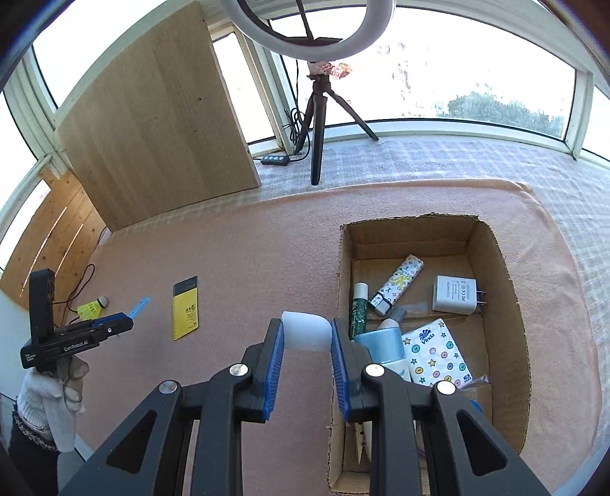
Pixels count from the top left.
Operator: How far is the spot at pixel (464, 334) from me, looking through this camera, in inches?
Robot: That's 8 in.
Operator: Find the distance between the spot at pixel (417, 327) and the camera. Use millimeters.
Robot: 223 mm.
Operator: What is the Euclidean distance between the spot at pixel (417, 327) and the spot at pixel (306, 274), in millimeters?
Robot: About 150 mm apart.
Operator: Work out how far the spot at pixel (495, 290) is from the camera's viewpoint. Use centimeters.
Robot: It's roughly 18 cm from the lens.
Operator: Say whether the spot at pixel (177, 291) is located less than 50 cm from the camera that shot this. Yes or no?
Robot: yes
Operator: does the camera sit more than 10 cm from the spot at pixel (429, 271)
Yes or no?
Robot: yes
